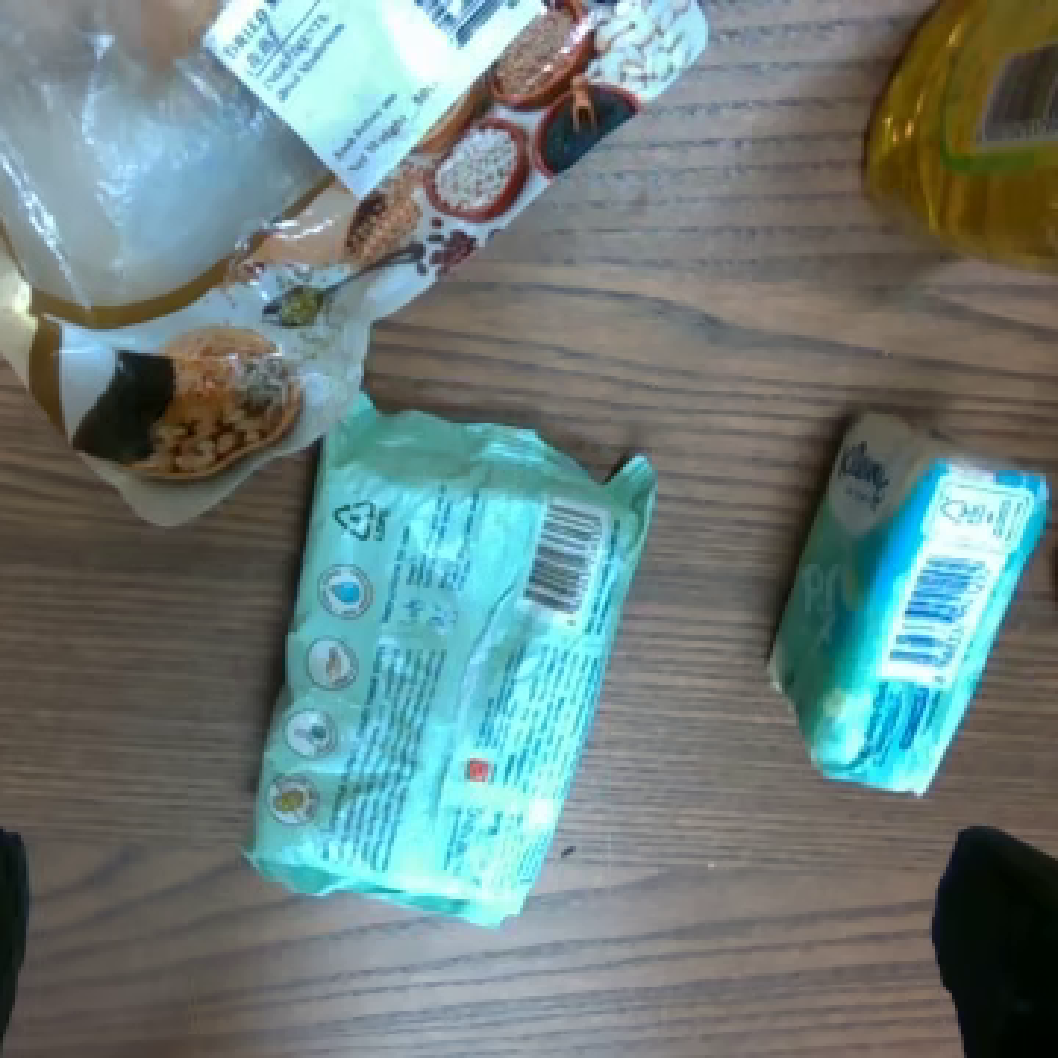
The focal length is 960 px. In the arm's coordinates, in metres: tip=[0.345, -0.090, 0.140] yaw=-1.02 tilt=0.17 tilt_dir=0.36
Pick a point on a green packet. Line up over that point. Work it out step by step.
Green packet: at (474, 545)
Where the gripper would land: (452, 521)
Offset right in the image ≈ 0.005 m
Offset up in the image ≈ -0.005 m
Image right, in the arm's axes = (cos(yaw), sin(yaw)) = (cos(-1.02), sin(-1.02)) = (0.523, -0.852)
Image up, in the arm's axes = (-sin(yaw), cos(yaw)) = (0.852, 0.523)
Move = offset right * image right + offset up * image up = 0.005 * (0.523, -0.852) + (-0.005) * (0.852, 0.523) = (-0.002, -0.007) m
New position = tip + move = (0.345, -0.090) + (-0.002, -0.007) = (0.343, -0.097) m
Distance to move = sqrt((-0.002)^2 + (-0.007)^2) = 0.007 m
Lined up before moving (within 0.02 m)? 0.007 < 0.02, so yes
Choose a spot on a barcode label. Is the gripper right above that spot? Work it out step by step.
Barcode label: at (571, 539)
Where the gripper would land: (452, 521)
Offset right in the image ≈ 0.027 m
Offset up in the image ≈ -0.004 m
Image right, in the arm's axes = (cos(yaw), sin(yaw)) = (cos(-1.02), sin(-1.02)) = (0.523, -0.852)
Image up, in the arm's axes = (-sin(yaw), cos(yaw)) = (0.852, 0.523)
Move = offset right * image right + offset up * image up = 0.027 * (0.523, -0.852) + (-0.004) * (0.852, 0.523) = (0.011, -0.025) m
New position = tip + move = (0.345, -0.090) + (0.011, -0.025) = (0.356, -0.115) m
Distance to move = sqrt(0.011^2 + (-0.025)^2) = 0.027 m
Lined up (within 0.02 m)? 0.027 >= 0.02, so no
